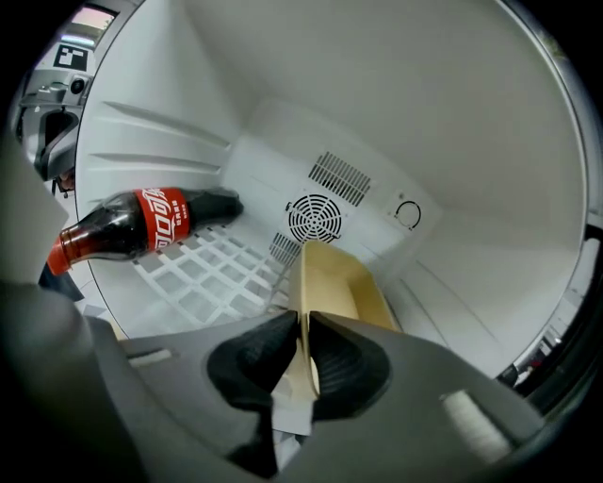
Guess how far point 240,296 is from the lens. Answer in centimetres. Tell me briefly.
From the viewpoint of this photo, point 240,296 is 14 cm away.
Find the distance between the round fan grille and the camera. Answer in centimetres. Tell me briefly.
From the lens, the round fan grille is about 22 cm away.
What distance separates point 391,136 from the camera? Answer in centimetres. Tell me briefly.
The z-distance from the camera to point 391,136 is 15 cm.
